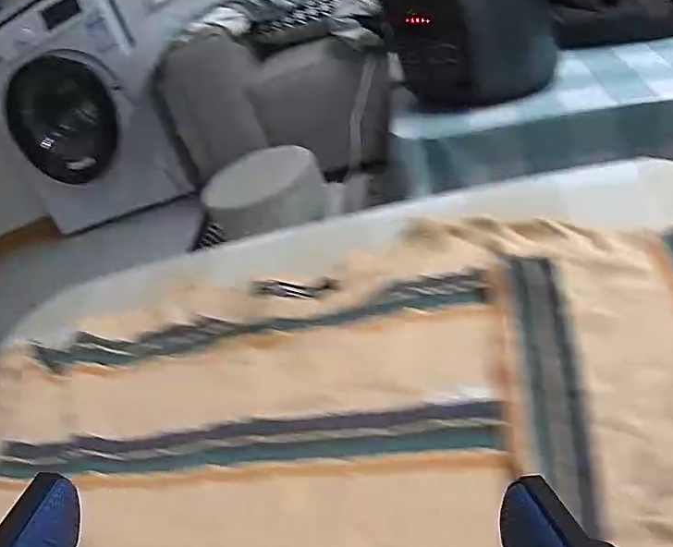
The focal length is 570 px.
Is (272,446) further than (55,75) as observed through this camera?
No

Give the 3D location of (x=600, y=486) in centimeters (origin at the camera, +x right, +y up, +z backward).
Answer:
(12.7, -9.6, -23.3)

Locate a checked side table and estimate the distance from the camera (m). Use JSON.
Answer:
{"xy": [570, 112], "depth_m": 0.758}

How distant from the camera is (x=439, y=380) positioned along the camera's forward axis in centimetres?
31.7

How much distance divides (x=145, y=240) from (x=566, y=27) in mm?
1391

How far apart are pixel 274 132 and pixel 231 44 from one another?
0.277 meters

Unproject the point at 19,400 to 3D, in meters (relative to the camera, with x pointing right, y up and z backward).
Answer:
(-0.269, -0.104, -0.420)

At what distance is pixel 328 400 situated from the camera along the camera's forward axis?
33.0 cm

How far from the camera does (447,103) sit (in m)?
0.867

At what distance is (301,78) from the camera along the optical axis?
1.449m

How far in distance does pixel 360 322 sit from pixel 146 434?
0.162 m

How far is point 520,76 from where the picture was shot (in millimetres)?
820

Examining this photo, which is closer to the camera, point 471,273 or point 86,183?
point 471,273

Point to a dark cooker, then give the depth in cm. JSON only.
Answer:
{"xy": [469, 29], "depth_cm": 76.6}

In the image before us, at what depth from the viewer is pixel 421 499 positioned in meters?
0.260

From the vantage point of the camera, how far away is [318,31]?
4.931ft

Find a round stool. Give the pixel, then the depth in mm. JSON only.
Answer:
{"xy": [265, 195], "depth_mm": 1277}

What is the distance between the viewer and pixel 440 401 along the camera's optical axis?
0.304 m

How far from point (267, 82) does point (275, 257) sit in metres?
1.138

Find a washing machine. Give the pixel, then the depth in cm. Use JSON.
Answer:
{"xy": [62, 112], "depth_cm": 176.0}

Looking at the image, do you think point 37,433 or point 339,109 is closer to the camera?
point 37,433
